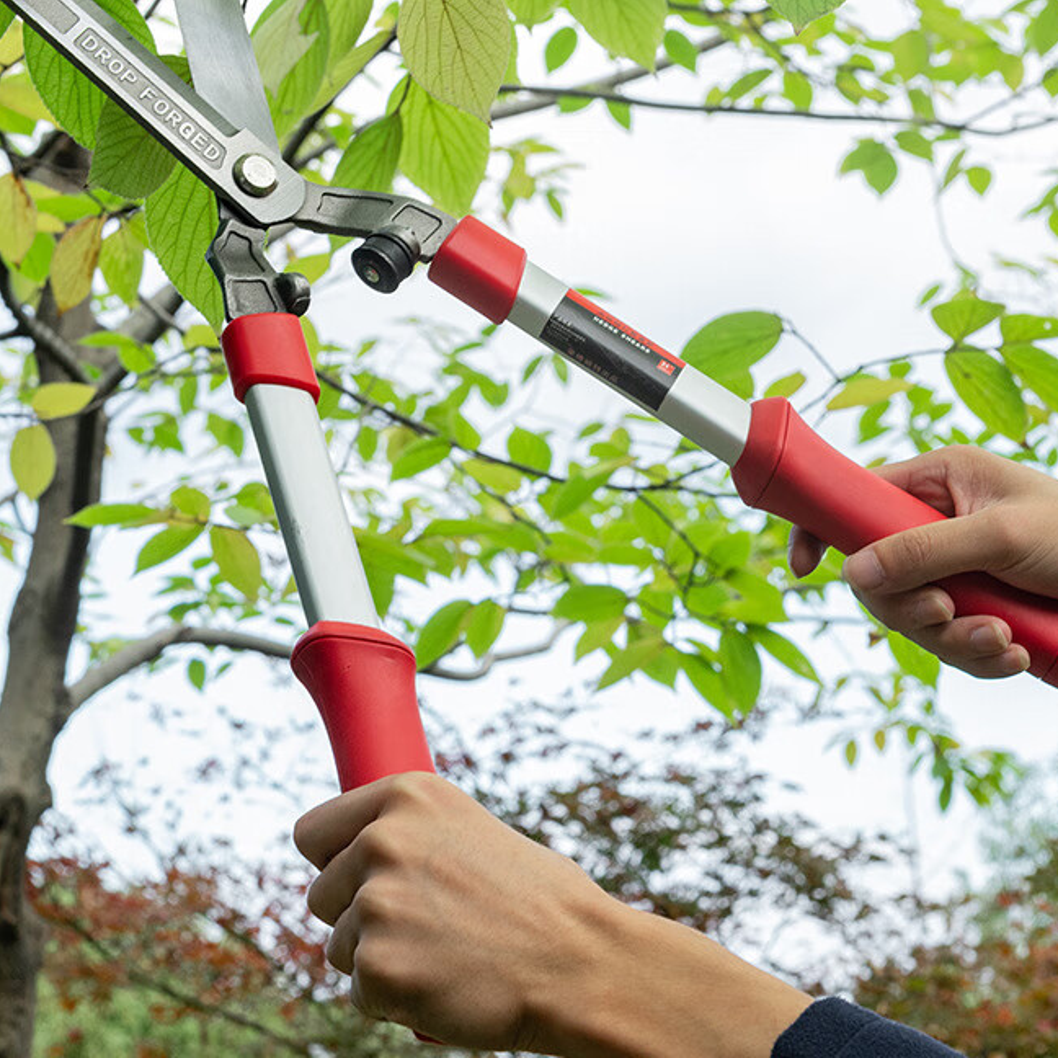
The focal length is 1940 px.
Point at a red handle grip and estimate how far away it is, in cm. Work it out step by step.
Position in the image: (363, 701)
Opposite edges: (337, 622), (435, 1040)
Size in pixels = sqrt((435 - 337)^2 + (1040 - 622)^2) = 429 px
Physical size ≈ 13.9 cm
Distance = focal length * physical size / size in pixels = 1940 * 13.9 / 429 = 62.9 cm
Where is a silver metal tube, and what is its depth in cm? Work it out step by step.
Position in the image: (680, 400)
Opposite edges: (518, 288), (743, 441)
Size in pixels = sqrt((743 - 518)^2 + (441 - 288)^2) = 272 px
Physical size ≈ 10.7 cm
Distance = focal length * physical size / size in pixels = 1940 * 10.7 / 272 = 76.3 cm
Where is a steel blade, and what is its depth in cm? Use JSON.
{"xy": [97, 43], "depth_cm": 71.1}
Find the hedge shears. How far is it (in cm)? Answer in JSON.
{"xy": [386, 260], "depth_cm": 75.5}
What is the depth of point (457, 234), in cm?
76.0
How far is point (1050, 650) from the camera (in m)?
0.765
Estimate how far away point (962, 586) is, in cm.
77.0
